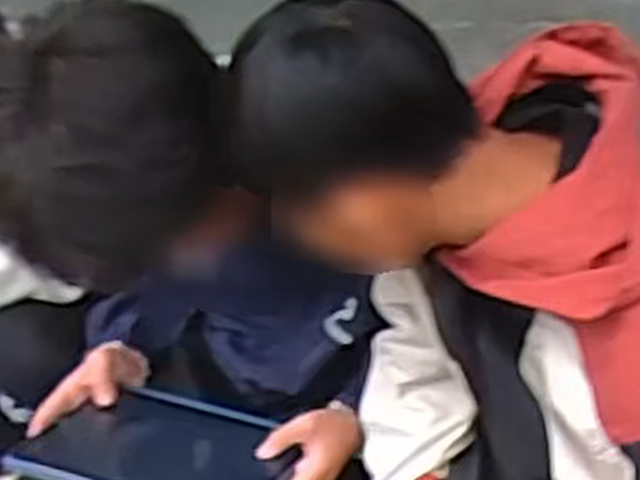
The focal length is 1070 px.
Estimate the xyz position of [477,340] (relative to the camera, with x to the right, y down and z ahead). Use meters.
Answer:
(0.134, 0.085, 0.912)

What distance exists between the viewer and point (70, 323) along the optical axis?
4.233 ft

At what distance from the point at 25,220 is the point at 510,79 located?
0.38 metres

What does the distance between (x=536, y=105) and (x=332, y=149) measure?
17.7 centimetres

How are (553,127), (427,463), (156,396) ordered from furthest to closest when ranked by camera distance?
(156,396) → (427,463) → (553,127)

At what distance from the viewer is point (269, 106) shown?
2.569ft

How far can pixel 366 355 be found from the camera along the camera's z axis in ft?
3.66

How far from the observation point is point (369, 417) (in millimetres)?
1077

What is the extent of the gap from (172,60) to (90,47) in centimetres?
5.9

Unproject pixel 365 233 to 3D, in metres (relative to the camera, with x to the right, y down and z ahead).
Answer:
(0.035, -0.005, 0.819)

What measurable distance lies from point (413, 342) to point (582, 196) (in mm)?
315

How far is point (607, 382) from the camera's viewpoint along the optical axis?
0.77m

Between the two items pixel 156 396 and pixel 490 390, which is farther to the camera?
pixel 156 396

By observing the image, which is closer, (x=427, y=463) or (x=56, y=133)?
(x=56, y=133)

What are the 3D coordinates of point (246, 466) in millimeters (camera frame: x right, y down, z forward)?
(-71, 229, 1115)

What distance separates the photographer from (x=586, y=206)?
757 millimetres

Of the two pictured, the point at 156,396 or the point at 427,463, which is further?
the point at 156,396

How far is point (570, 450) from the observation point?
875mm

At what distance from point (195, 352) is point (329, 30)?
0.58m

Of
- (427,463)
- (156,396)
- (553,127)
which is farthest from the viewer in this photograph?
(156,396)

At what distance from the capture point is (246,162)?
2.566ft

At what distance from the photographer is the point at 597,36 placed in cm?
84.8

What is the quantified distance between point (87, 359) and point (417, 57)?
0.60 metres
